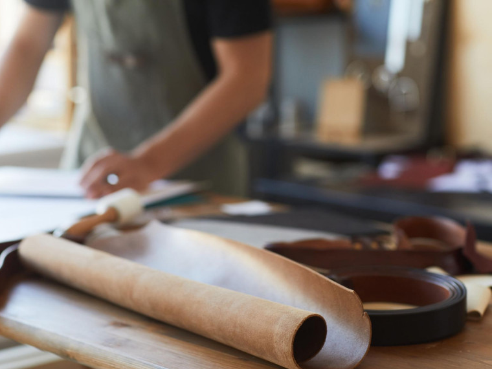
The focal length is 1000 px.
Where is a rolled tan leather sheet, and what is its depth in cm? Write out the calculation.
Position in the image: (216, 292)
Edges: (24, 240), (369, 336)
Apparent span = sqrt((369 - 24)^2 + (336 - 240)^2) = 358 px
True span ≈ 34.0 cm
Depth = focal length * true span / apparent span = 1000 * 34.0 / 358 = 95.0 cm
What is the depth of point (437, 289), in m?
0.96
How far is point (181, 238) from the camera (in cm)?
108.5
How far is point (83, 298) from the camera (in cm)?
102.5
